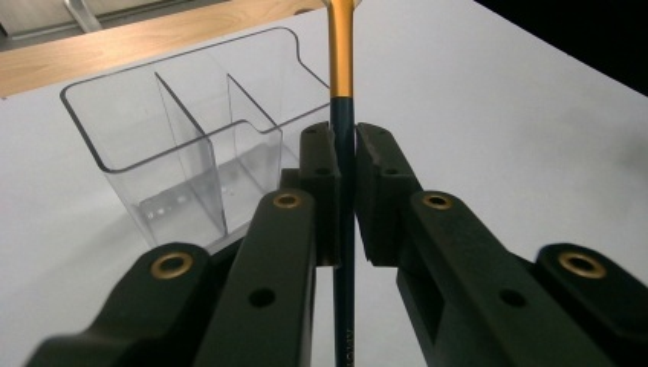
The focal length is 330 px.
1. At what distance from the camera does pixel (292,71) appear? Use meters. Roughly is fine.
0.22m
2. Pixel (135,190) — depth? Use meters. Roughly is fine.
0.14m
3. From where this photo was taken, how far away is pixel (630,211)? Use meters. Roughly is fine.
0.30m
4. Need to know how much deeper pixel (457,153) is than pixel (502,337). Use meters. Roughly is fine.
0.26m
